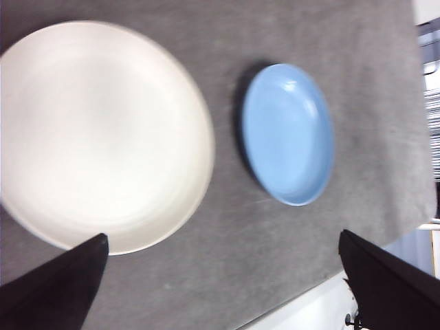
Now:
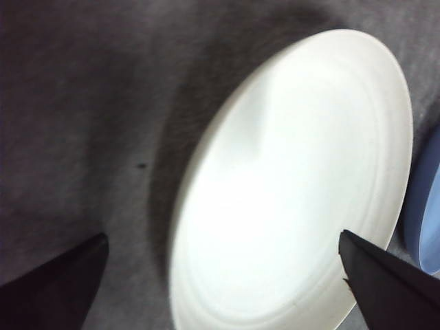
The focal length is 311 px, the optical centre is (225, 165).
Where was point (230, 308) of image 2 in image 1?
[69, 215]
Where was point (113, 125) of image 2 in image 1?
out of view
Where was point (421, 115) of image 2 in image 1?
[229, 86]
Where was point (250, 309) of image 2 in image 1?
[92, 219]
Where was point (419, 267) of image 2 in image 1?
[275, 198]
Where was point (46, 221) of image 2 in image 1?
out of view
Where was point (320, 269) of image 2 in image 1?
[163, 196]
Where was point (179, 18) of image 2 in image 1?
out of view
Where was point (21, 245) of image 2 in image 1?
out of view
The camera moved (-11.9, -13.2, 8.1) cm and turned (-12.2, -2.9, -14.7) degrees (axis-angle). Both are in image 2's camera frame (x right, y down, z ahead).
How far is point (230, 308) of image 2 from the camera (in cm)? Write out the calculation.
Match in image 1: (69, 215)
Lens distortion: small
With the camera's turn undone = (69, 215) rotated by (12.2, 2.9, 14.7) degrees = (89, 110)
Disparity in y = 110 - 308 = -198 px
Pixels from centre = 110 - 165 = -55 px
Depth = (focal length * move down - pixels from centre * move ahead) / disparity = (311 * (-13.2) - (-55) * 8.1) / (-198) = (-4105.2 - (-445.5)) / (-198) = -3659.7 / (-198) = 18.5 cm
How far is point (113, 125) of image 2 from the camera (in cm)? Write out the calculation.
Match in image 1: out of view, so can't triangulate
Estimated depth ~ 12.3 cm
